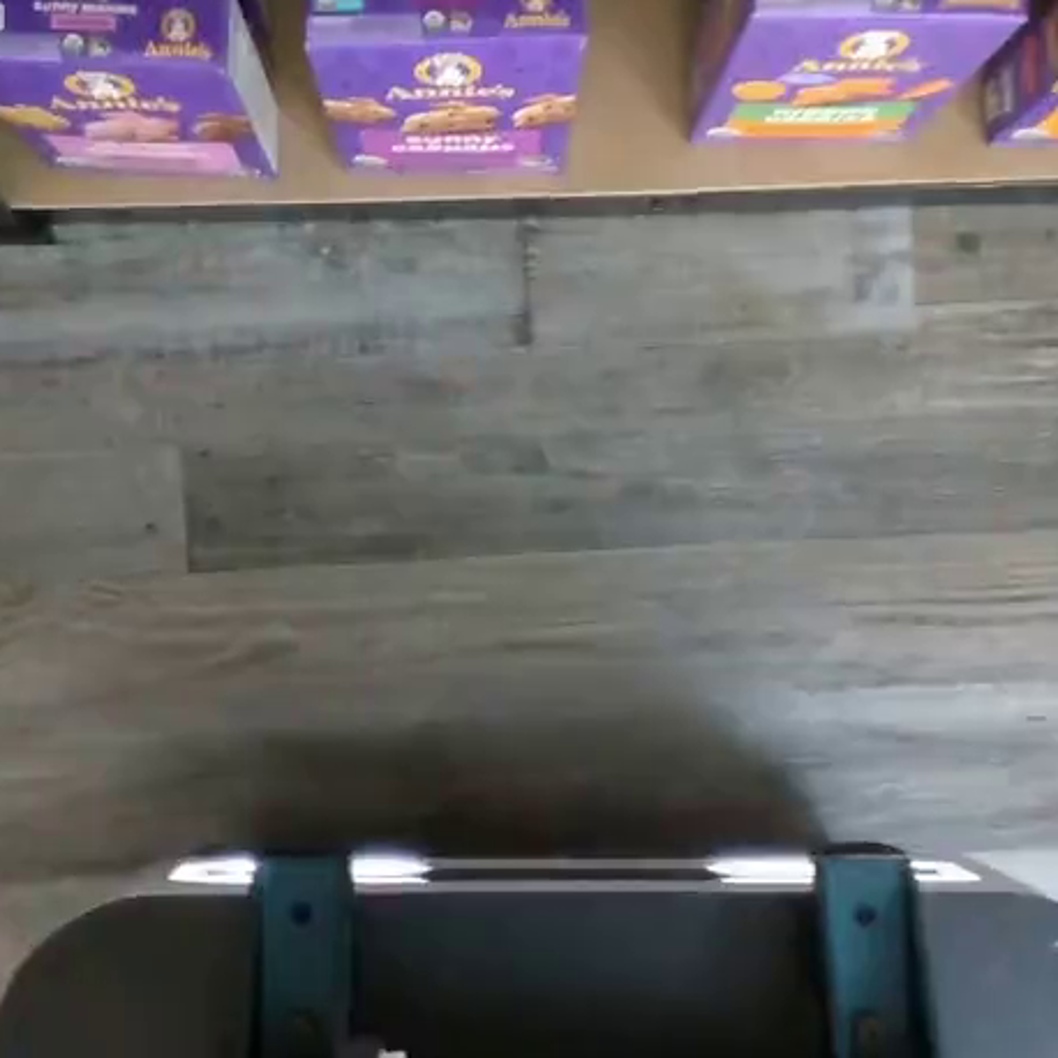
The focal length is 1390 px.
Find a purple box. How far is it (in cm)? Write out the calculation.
Position in the image: (446, 63)
Edge pixels: (313, 64), (580, 64)
Apparent size = 580 - 313 = 267 px
True size ≈ 13.6 cm
Distance from the camera = focal length * true size / apparent size = 1390 * 13.6 / 267 = 70.8 cm
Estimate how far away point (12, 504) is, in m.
0.935
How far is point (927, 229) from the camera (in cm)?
95.7
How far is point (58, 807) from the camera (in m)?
0.921
